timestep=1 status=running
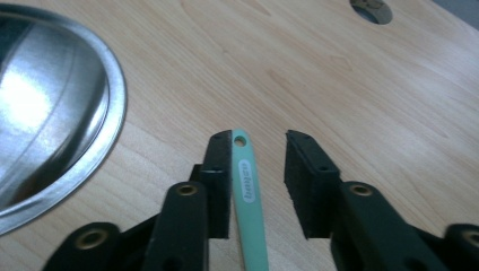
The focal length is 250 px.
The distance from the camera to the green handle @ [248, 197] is 0.135 metres.
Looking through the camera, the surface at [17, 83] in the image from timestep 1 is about 0.137 metres away.
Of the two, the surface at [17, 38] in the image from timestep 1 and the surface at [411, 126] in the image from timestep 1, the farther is the surface at [411, 126] in the image from timestep 1.
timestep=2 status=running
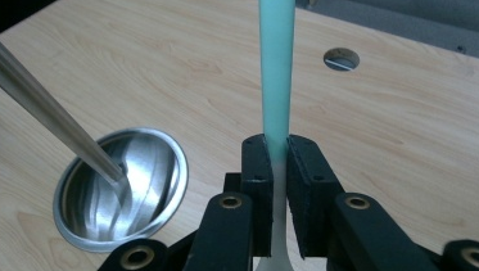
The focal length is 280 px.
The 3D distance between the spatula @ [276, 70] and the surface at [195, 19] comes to 0.440 metres.
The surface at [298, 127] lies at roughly 0.326 metres from the camera.
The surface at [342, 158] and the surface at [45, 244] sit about 0.315 metres from each other.
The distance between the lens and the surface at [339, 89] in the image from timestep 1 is 0.192 metres.
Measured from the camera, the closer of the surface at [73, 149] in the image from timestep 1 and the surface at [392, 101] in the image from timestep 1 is the surface at [73, 149] in the image from timestep 1.
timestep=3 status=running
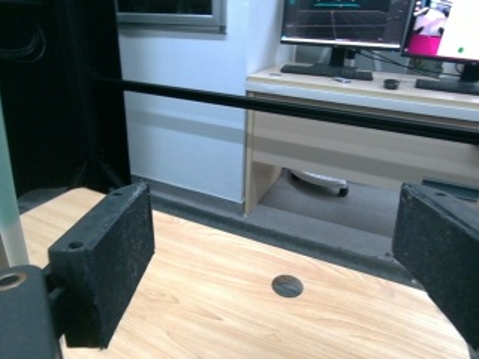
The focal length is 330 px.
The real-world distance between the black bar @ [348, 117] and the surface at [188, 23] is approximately 0.858 metres.
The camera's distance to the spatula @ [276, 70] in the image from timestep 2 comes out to 0.085 metres.
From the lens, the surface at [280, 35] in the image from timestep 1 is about 0.203 metres away.
